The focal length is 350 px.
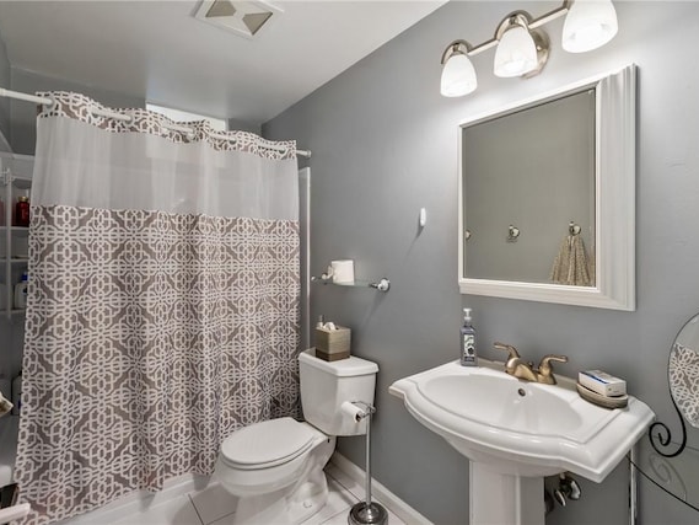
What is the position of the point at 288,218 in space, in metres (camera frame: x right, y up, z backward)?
(-0.39, 0.28, -2.26)

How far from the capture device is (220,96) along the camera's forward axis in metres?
2.36

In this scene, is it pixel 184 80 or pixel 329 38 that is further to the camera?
pixel 184 80

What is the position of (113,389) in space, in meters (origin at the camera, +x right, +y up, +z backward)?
(-1.14, -0.61, -1.75)

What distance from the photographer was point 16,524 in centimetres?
152

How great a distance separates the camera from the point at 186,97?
239cm

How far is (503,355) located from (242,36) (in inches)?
73.0

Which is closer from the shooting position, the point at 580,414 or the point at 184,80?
the point at 580,414

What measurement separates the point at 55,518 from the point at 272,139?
8.14 feet

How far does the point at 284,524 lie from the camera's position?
1700mm

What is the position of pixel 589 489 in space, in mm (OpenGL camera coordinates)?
(744, -705, -1068)

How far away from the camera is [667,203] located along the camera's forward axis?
0.92 metres

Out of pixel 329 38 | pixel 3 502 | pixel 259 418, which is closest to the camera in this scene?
pixel 3 502

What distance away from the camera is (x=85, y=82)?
2.26 m

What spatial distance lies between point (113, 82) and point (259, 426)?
2.23 m

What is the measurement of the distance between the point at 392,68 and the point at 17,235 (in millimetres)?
2211

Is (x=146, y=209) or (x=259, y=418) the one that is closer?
(x=146, y=209)

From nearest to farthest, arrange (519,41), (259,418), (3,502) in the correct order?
(3,502) → (519,41) → (259,418)

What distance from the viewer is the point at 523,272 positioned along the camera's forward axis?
123cm

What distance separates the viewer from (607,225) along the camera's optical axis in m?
1.02

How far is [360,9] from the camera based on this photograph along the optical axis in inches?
59.9

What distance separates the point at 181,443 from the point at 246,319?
722mm

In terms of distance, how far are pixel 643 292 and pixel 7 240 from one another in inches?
107
